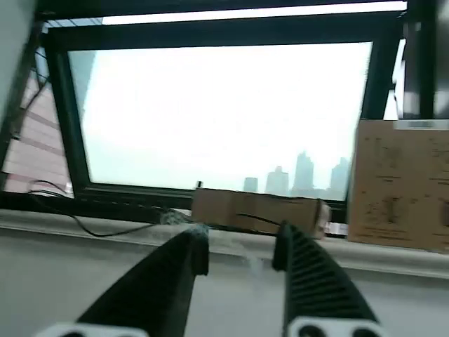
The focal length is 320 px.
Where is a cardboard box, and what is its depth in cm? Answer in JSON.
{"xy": [215, 206], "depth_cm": 46.7}
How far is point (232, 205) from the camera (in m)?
0.46
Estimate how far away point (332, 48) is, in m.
0.72
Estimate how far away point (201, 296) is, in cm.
44.6
